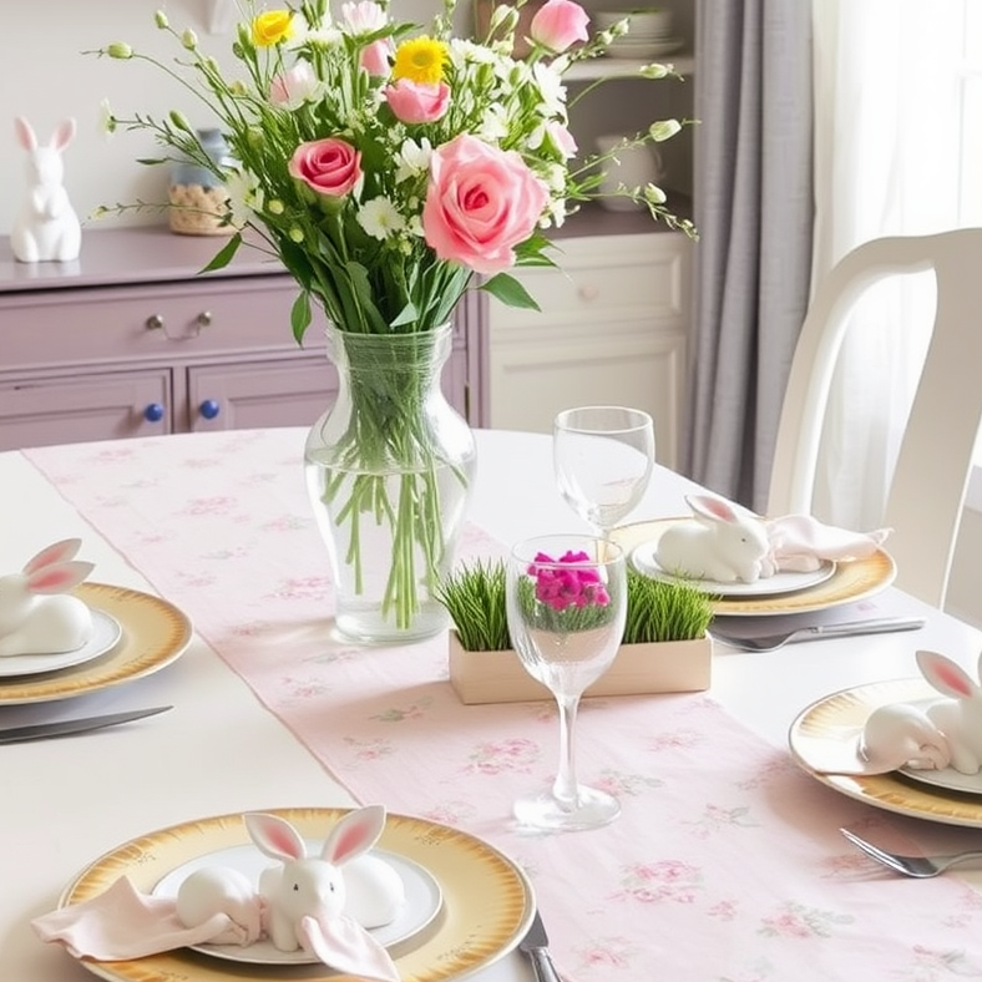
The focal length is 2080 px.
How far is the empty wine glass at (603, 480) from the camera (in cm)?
165.1
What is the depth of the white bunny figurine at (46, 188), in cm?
366.0
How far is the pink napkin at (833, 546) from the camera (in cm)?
189.6
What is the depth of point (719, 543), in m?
1.84
